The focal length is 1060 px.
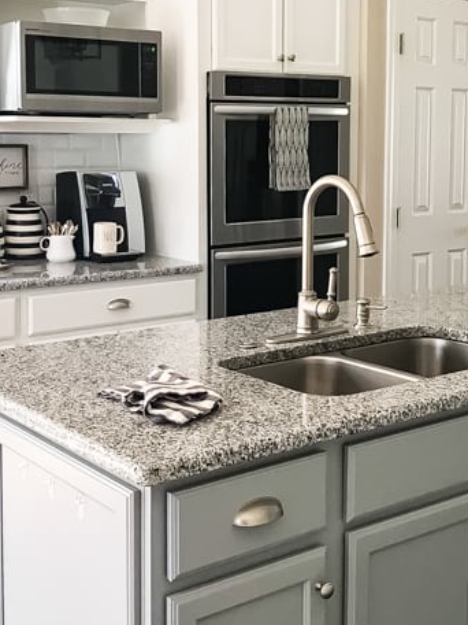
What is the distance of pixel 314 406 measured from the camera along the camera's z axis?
197 centimetres

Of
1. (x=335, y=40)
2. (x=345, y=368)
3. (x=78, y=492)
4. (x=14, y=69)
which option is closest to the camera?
(x=78, y=492)

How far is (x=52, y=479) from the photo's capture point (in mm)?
1932

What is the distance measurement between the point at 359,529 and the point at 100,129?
8.72 feet

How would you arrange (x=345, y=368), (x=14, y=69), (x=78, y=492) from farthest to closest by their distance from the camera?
(x=14, y=69)
(x=345, y=368)
(x=78, y=492)

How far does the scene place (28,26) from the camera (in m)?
3.78

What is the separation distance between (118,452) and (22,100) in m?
2.42

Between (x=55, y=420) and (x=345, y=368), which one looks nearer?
(x=55, y=420)

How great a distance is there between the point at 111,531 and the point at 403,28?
350cm

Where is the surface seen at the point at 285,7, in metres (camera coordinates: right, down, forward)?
(0.21, -1.26, 4.35)

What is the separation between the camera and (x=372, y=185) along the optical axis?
185 inches

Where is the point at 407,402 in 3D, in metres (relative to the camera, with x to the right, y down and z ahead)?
(0.33, 0.17, 2.00)

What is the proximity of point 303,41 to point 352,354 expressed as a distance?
7.10 feet

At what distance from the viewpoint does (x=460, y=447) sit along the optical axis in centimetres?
215

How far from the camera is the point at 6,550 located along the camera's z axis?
2141mm

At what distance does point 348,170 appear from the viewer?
4623mm

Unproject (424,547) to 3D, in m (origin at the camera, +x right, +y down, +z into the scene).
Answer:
(0.38, 0.47, 2.12)

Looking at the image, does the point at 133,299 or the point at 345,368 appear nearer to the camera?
the point at 345,368

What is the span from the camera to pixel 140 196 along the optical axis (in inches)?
174

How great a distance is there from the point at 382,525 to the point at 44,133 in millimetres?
2829

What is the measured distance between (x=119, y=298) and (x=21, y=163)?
0.80 m

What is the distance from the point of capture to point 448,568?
2.18m

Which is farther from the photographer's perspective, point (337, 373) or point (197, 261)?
point (197, 261)
